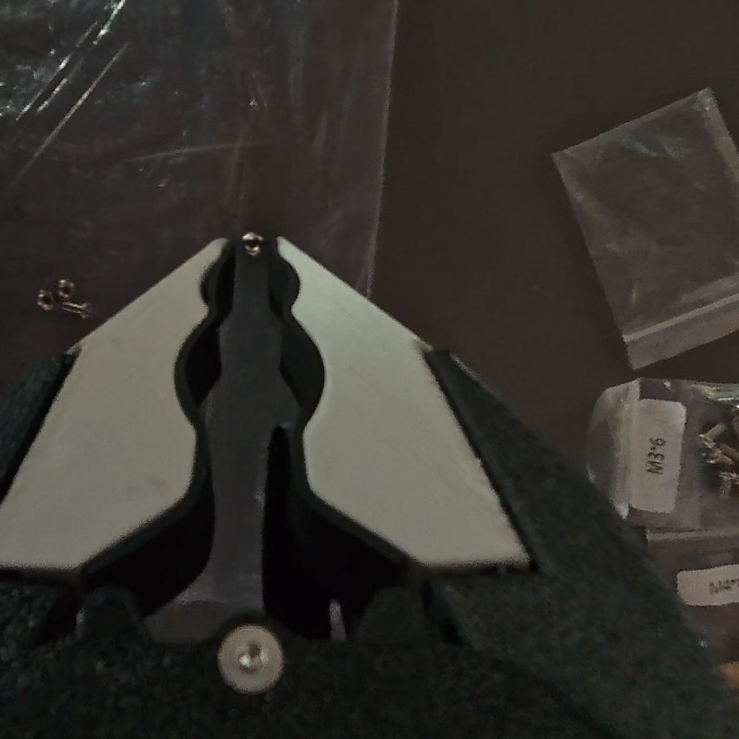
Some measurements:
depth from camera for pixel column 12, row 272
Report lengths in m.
0.143 m
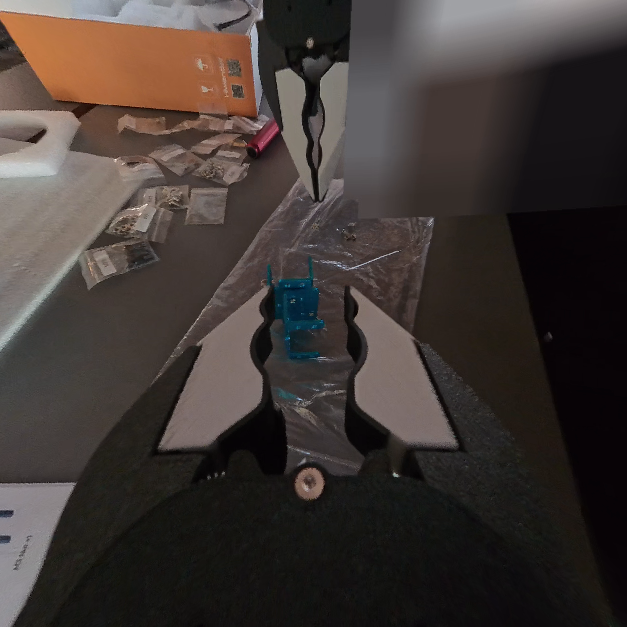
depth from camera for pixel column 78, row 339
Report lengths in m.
0.205 m
